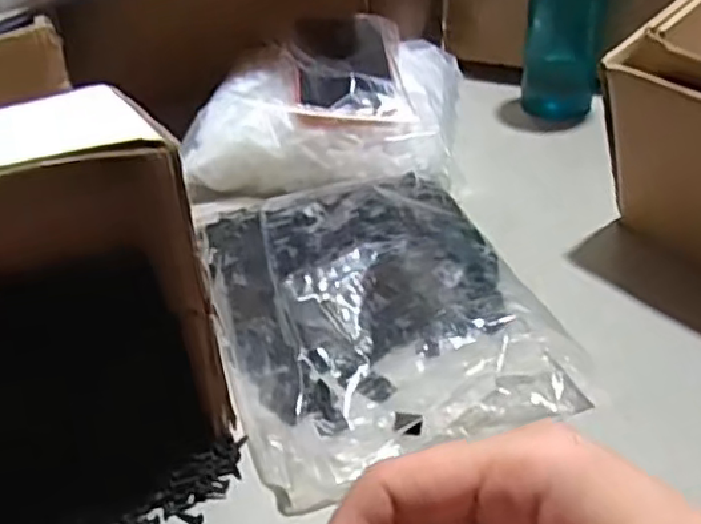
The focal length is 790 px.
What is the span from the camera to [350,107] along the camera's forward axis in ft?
1.900

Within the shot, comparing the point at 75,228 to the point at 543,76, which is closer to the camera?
the point at 75,228

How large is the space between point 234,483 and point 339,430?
0.060 m

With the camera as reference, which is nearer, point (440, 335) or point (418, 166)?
point (440, 335)

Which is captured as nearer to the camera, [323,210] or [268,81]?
[323,210]

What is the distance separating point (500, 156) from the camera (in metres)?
0.636

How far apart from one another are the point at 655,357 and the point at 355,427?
0.540 ft

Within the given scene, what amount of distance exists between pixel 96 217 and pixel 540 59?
439 millimetres

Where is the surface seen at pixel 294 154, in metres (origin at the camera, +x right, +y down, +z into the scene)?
(-0.042, -0.079, 0.585)

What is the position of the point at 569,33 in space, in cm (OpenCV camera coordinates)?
(18.0, -18.8, 66.7)

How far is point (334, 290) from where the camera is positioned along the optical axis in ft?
1.380

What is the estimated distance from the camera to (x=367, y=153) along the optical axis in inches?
23.15

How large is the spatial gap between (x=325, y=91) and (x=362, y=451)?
304mm

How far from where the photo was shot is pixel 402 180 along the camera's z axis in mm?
538

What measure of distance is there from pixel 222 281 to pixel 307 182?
141 millimetres

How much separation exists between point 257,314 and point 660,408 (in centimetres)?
21.7

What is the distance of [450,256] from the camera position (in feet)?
1.427

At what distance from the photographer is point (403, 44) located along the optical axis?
2.246 feet

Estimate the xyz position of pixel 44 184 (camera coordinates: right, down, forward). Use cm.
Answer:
(-14.9, -3.8, 37.9)

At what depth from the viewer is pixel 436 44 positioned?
0.727 m

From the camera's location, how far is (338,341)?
0.395 metres

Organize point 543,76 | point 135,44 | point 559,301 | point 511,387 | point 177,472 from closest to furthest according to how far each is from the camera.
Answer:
point 177,472 < point 511,387 < point 559,301 < point 543,76 < point 135,44

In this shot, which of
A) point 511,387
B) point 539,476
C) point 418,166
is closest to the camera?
point 539,476
